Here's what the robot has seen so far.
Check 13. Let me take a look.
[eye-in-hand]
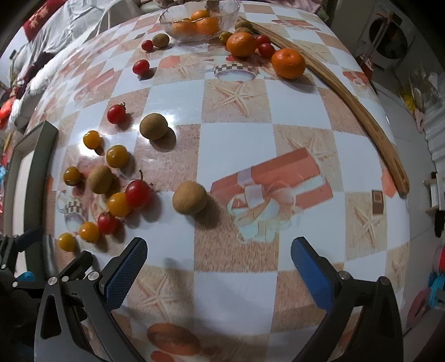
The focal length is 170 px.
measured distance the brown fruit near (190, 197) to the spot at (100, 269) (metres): 0.125
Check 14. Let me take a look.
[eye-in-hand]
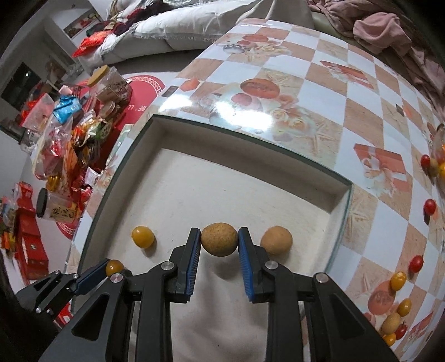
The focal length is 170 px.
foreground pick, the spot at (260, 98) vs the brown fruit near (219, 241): brown fruit near (219, 241)
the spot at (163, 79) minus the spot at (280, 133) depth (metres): 0.898
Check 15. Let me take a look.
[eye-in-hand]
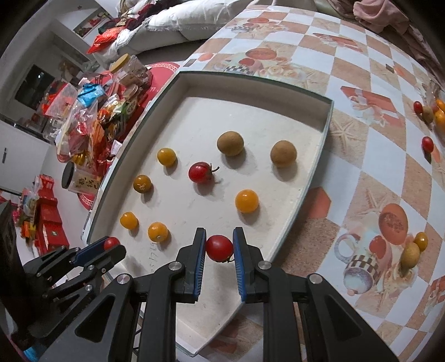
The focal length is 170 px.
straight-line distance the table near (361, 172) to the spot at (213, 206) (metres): 0.163
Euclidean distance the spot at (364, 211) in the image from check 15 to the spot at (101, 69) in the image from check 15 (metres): 3.852
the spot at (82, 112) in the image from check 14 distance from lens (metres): 0.497
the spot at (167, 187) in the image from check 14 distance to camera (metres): 0.173
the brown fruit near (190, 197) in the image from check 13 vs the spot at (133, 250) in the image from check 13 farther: brown fruit near (190, 197) in the image from check 13
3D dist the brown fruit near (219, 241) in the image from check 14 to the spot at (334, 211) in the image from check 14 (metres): 0.104
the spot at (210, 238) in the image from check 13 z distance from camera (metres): 0.128
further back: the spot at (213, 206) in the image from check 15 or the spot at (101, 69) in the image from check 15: spot at (101, 69) in the image from check 15
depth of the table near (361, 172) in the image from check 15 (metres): 0.130
